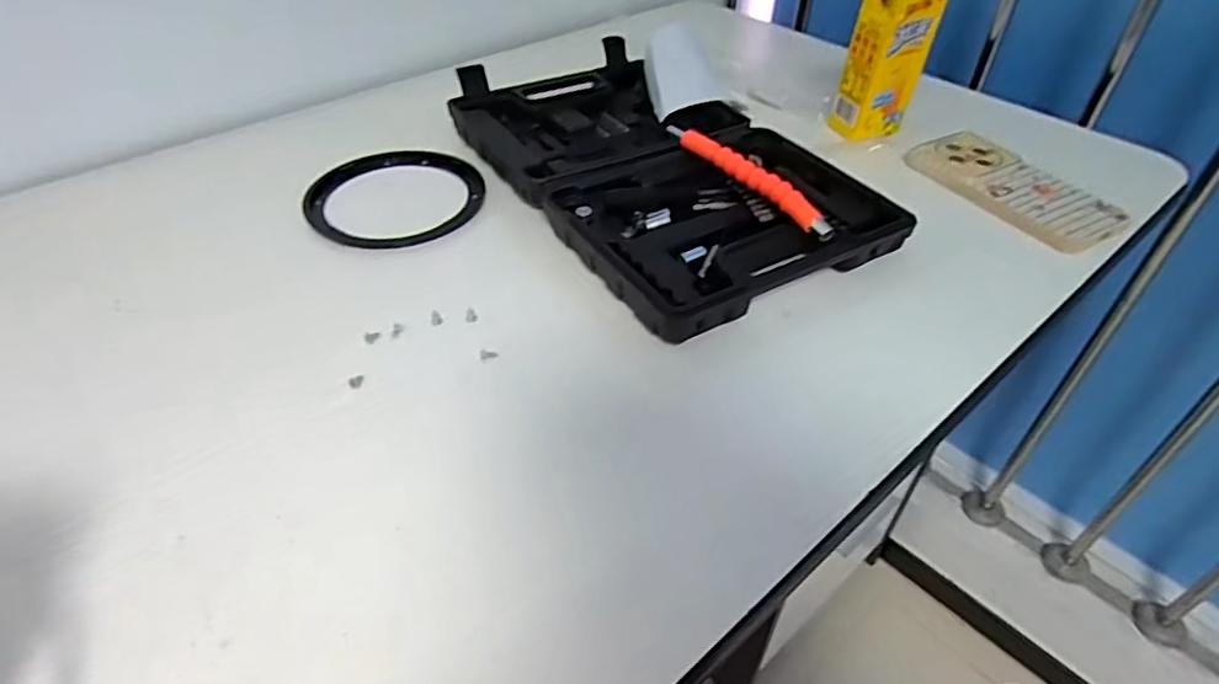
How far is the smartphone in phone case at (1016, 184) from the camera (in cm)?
54.7
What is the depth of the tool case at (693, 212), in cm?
54.4
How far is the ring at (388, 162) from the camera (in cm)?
53.6
